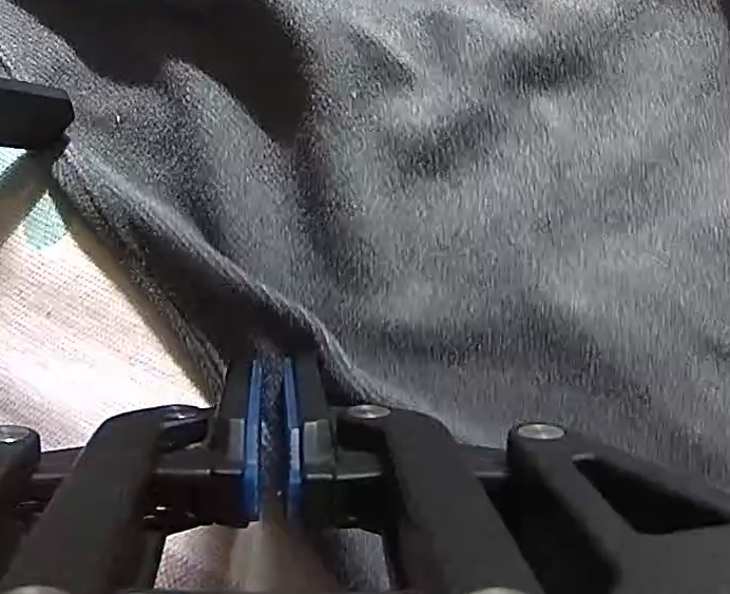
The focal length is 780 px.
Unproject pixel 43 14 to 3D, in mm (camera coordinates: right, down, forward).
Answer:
(-83, -72, 183)

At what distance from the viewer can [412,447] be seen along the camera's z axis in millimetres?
94

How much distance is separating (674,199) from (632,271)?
0.019 m

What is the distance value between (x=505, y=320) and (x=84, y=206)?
9.4cm

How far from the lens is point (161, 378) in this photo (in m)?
0.158

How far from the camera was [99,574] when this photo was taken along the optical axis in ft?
0.205

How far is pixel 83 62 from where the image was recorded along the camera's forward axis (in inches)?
7.05

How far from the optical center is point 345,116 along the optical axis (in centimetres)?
16.6

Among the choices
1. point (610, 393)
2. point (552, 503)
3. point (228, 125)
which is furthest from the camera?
point (228, 125)

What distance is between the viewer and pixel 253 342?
15.8cm

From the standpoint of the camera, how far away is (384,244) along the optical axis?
0.161m

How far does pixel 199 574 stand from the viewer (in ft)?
0.478

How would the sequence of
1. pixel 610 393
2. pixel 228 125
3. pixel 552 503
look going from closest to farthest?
pixel 552 503 < pixel 610 393 < pixel 228 125

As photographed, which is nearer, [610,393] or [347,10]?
[610,393]

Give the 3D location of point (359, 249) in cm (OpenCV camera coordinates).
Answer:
(-0.1, -1.0, 16.1)

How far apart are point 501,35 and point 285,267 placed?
7.2 centimetres

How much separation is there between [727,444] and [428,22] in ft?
0.368

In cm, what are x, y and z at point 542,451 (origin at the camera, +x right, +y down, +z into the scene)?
(2.1, 1.8, 9.1)

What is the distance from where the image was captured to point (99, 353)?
6.28 inches

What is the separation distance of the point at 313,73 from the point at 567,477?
0.113 m

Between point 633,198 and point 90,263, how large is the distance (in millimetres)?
118

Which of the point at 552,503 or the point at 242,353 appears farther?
the point at 242,353
